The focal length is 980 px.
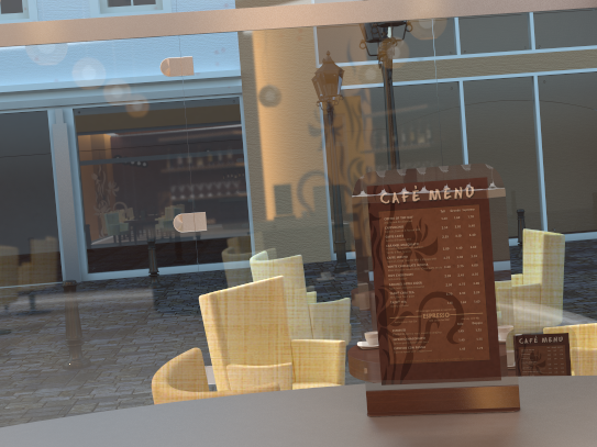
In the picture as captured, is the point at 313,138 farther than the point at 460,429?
Yes

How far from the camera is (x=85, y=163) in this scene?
20.5 feet

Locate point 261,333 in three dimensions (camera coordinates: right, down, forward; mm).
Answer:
(-195, 576, 5116)

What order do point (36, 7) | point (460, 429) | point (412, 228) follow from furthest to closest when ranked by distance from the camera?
point (36, 7) → point (412, 228) → point (460, 429)

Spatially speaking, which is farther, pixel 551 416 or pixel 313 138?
pixel 313 138

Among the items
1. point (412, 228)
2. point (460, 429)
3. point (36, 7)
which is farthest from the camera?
point (36, 7)

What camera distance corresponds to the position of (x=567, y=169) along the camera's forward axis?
6395 millimetres

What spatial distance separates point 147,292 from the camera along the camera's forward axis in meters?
6.31

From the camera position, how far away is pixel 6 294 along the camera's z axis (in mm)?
6273

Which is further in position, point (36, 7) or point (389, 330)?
point (36, 7)

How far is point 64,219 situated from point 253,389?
413 centimetres

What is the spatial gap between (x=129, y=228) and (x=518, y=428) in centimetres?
501

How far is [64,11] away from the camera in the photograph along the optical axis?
6.22 meters

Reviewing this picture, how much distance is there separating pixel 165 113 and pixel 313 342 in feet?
6.55

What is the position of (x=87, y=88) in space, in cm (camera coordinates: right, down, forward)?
(-134, -86, 624)

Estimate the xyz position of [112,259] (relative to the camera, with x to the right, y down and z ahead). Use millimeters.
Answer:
(-1189, 233, 6290)

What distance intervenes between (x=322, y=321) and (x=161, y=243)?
1.16 metres

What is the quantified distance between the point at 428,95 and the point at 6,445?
5007mm

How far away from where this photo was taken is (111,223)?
6.28 meters

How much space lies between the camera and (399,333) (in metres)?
1.65

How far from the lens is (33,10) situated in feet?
20.4

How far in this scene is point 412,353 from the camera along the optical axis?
1652 millimetres

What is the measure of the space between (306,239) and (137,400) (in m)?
1.50
